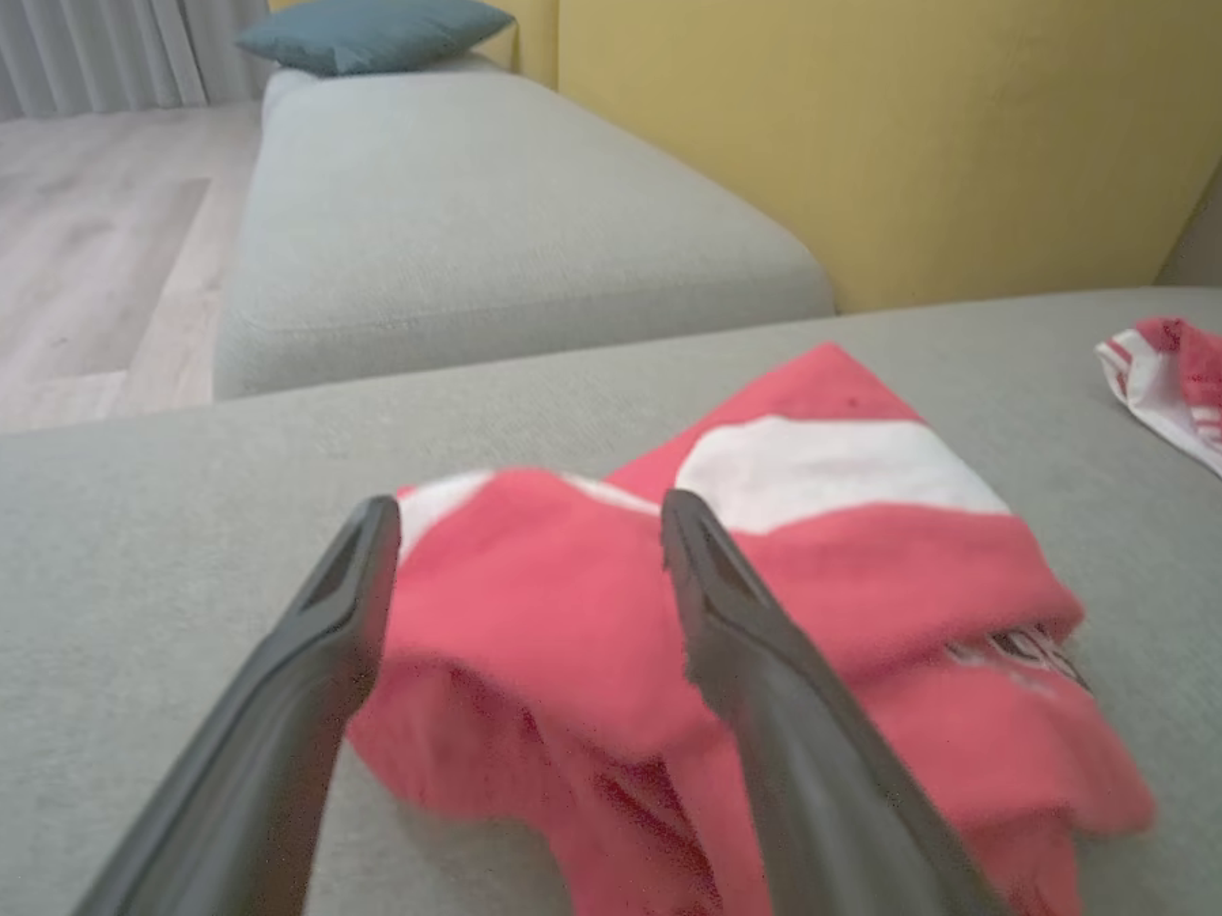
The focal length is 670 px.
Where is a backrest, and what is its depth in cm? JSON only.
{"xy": [965, 98], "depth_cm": 50.5}
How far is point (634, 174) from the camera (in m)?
0.727
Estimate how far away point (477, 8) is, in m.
1.501
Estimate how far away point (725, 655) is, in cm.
8.0
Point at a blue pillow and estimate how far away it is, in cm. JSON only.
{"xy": [392, 27], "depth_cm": 139.3}
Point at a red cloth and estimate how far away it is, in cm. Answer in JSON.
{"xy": [518, 553], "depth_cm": 14.9}
